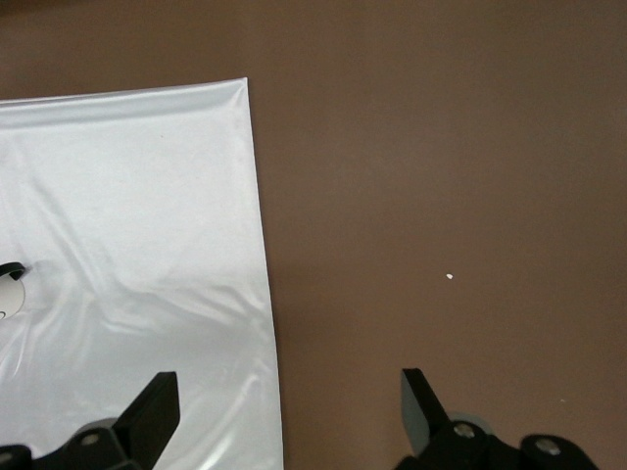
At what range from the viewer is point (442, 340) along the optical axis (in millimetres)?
640

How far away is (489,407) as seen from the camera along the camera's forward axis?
0.647 meters

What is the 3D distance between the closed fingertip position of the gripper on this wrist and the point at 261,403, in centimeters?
54.1

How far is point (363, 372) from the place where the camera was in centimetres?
64.5

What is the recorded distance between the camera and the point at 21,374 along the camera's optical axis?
25.51 inches

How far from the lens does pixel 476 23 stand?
23.78 inches

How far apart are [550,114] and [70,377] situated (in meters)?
0.921

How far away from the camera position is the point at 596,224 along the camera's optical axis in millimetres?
623

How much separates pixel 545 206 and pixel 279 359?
1.681 feet

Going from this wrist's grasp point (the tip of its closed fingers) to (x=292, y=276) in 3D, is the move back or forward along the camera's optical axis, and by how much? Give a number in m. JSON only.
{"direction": "forward", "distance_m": 0.471}

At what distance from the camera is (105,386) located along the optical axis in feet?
2.127

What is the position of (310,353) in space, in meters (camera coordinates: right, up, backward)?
(-0.010, -0.200, -0.644)

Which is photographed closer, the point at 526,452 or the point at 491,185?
the point at 526,452

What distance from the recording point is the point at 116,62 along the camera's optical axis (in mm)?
614

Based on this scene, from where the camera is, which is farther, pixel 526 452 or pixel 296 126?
pixel 296 126

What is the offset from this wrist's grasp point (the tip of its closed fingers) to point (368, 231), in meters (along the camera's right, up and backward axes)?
(0.098, 0.068, -0.465)

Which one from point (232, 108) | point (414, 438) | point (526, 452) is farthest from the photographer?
point (232, 108)

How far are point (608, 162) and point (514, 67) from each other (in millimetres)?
220

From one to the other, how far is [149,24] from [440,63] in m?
0.476

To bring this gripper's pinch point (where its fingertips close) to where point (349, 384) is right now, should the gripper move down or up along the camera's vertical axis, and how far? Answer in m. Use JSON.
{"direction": "down", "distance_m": 0.193}

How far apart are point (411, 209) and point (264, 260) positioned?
0.259m

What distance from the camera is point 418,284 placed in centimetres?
63.4

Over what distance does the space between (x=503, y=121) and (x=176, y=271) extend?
59.3cm

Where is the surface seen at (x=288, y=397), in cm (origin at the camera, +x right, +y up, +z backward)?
(-4.7, -27.6, -64.9)

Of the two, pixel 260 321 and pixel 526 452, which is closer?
pixel 526 452

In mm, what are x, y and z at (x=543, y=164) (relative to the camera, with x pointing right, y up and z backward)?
(373, 119, -618)

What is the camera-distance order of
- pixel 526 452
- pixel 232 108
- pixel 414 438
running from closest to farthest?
pixel 526 452
pixel 414 438
pixel 232 108
